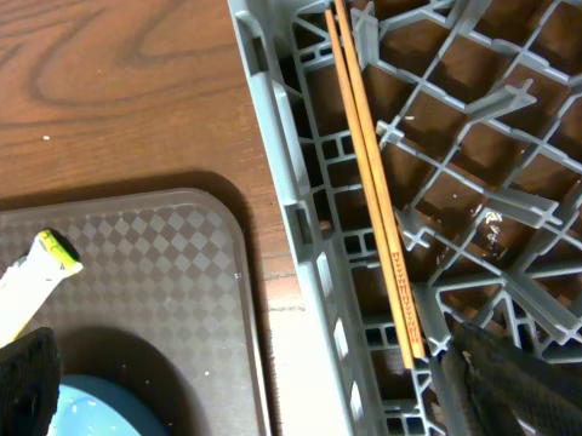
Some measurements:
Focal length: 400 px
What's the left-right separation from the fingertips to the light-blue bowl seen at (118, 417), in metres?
left 0.103 metres
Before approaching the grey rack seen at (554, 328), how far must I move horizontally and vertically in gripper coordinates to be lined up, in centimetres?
right 14.0 centimetres; down 5.0 centimetres
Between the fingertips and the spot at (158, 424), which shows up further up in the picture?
the fingertips
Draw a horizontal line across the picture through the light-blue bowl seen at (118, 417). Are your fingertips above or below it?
above
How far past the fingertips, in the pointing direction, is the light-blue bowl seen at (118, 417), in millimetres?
142 millimetres
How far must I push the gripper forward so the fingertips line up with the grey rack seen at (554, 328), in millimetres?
70 millimetres
